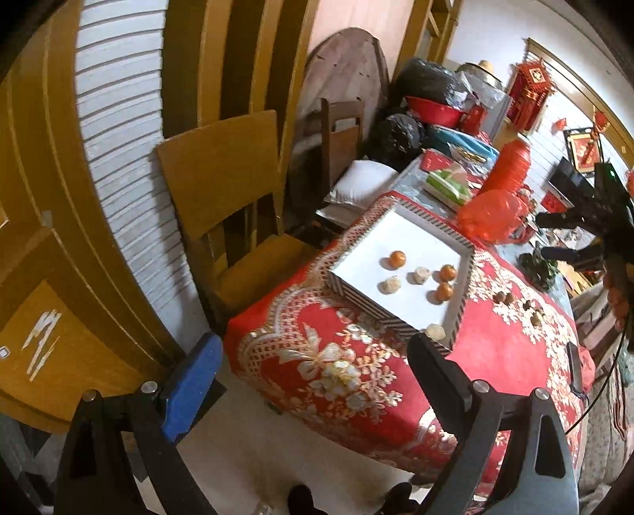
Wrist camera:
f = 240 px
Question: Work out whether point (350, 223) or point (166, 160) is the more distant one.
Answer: The farther one is point (350, 223).

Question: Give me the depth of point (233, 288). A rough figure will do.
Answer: Depth: 70 centimetres.

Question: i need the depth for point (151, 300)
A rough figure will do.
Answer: It's about 60 centimetres away.

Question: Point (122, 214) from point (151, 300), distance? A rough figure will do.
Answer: Around 31 centimetres.

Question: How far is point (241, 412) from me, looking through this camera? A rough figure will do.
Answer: Depth: 86 centimetres.

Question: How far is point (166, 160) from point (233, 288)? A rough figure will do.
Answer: Roughly 41 centimetres.

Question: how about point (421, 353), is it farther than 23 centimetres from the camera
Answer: No

